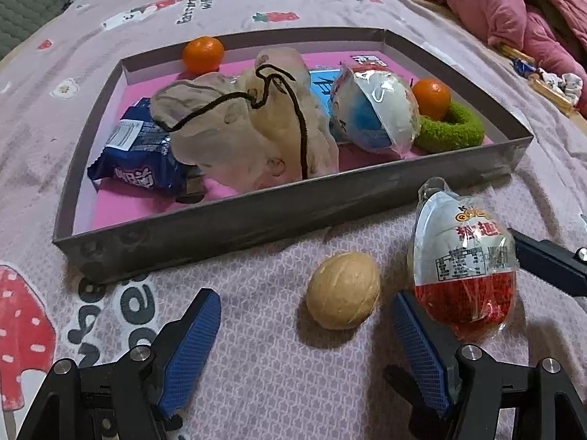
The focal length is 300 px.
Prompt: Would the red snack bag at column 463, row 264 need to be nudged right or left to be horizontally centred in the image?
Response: Left.

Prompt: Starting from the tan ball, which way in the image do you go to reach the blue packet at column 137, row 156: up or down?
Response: Up.

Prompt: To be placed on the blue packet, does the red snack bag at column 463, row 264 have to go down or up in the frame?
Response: Up.

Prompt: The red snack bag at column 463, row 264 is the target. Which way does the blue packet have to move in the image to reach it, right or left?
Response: Right.

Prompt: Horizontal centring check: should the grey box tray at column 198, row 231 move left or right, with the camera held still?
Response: Right.

